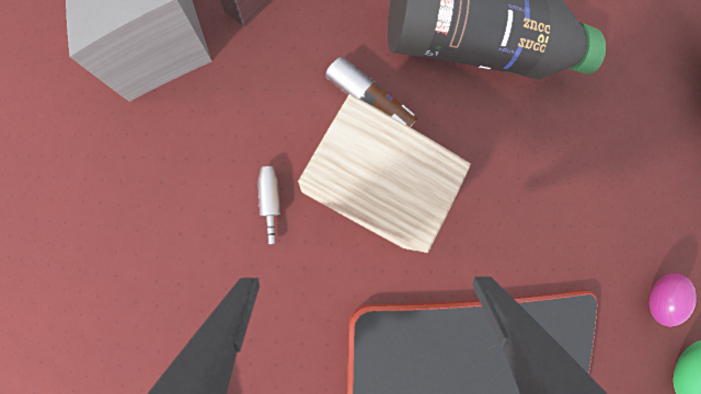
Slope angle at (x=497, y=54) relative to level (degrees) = 73
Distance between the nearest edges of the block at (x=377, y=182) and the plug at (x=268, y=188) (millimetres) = 11
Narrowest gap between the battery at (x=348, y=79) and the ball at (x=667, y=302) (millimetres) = 202
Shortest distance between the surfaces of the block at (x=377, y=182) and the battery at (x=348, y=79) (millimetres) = 6
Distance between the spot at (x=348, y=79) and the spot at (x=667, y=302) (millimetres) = 245
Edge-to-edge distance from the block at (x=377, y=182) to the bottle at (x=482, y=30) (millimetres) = 40
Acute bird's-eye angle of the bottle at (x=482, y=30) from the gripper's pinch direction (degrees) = 3
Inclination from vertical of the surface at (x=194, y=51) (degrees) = 0
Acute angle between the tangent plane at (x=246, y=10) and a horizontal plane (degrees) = 90
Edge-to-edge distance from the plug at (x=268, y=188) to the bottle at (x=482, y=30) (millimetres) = 82
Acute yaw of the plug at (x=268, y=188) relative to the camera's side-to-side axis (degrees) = 85
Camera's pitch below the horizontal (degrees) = 82
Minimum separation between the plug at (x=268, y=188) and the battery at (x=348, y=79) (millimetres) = 52
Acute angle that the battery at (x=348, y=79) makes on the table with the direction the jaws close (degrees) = 40
